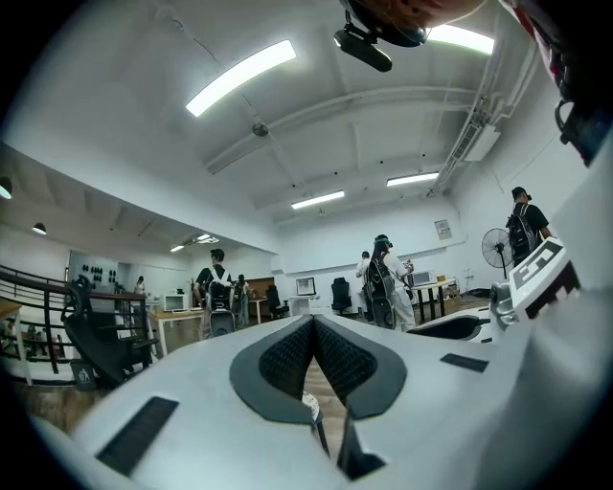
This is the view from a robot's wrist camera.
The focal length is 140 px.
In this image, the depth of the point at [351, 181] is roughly 3.1 metres.
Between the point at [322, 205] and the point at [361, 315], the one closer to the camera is the point at [361, 315].
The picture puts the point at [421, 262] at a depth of 3.3 metres.
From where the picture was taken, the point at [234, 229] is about 2.8 metres away.
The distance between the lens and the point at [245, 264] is 4.9 metres.
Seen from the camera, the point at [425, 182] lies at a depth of 3.0 metres.
